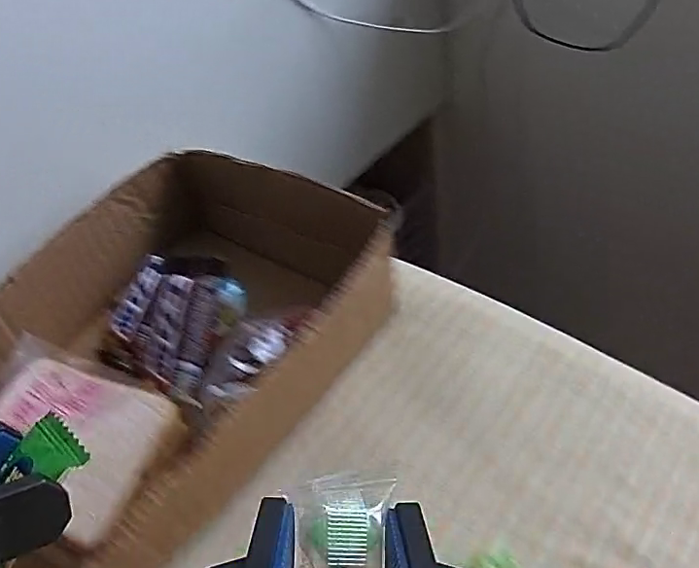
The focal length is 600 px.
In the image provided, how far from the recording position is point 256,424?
0.231 metres

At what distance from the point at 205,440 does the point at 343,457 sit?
0.080 metres

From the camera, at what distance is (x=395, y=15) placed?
0.581m

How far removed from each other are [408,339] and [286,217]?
0.316ft

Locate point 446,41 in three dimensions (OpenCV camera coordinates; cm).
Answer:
(11.3, -28.6, 66.0)

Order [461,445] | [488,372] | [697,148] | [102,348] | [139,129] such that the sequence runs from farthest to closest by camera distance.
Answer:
[697,148] → [139,129] → [102,348] → [488,372] → [461,445]

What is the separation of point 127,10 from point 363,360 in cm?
27.3

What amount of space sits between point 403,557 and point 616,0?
578 mm

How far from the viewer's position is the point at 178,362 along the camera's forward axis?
278 millimetres

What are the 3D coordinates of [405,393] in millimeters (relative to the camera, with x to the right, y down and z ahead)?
(27, 52, 282)

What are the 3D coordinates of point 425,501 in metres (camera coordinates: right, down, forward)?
(0.033, 0.091, 0.242)

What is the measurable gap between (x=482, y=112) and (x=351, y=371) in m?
0.492

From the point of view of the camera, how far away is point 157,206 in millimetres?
361

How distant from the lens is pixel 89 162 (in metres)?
0.373

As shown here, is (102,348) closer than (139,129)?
Yes

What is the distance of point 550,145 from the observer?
65.5 centimetres

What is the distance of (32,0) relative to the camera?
0.960 feet

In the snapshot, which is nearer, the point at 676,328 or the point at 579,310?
the point at 676,328

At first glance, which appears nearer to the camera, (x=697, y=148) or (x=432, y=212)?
(x=697, y=148)

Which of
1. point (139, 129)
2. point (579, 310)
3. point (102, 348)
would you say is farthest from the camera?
point (579, 310)

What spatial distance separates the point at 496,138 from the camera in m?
0.701

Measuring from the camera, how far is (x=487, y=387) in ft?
0.913

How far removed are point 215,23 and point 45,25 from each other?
0.139 metres
